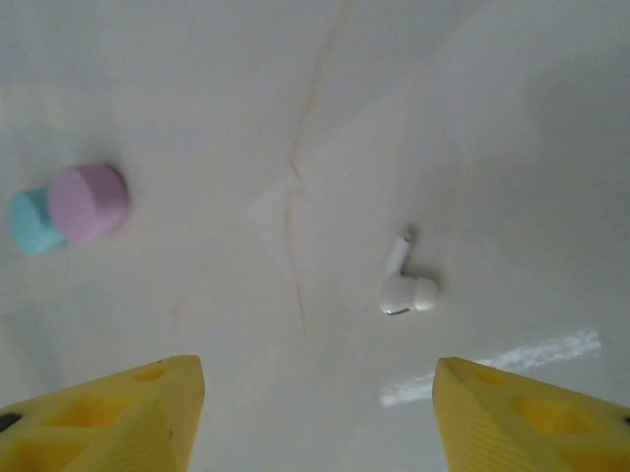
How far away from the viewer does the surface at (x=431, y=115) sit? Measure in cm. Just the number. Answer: 13.4
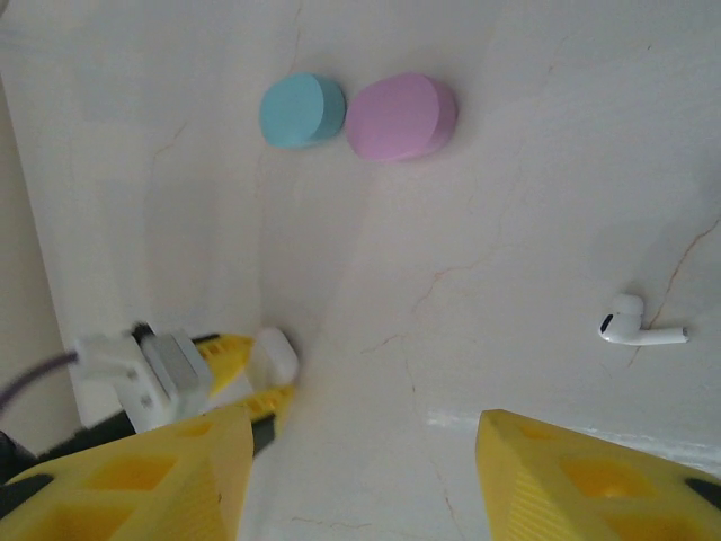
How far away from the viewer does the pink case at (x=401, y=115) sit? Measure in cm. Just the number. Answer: 22.1
